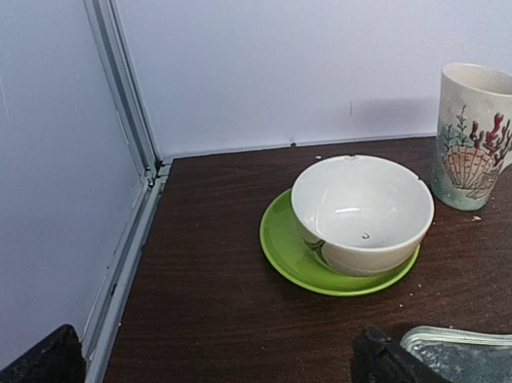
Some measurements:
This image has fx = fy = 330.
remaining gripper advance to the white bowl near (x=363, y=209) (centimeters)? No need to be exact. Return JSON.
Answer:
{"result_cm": 19}
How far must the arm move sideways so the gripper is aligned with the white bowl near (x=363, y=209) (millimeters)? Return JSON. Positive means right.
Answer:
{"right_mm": 138}
